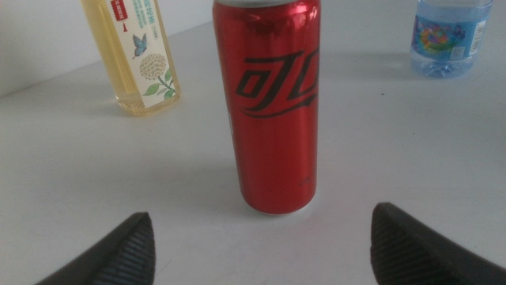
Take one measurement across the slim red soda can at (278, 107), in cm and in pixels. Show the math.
True size ≈ 5.2 cm
Endpoints: (228, 107), (317, 107)
Apparent size = 317 - 228 = 89 px
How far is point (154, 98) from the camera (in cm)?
36.8
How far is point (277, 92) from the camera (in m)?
0.18
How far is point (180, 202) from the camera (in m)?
0.27
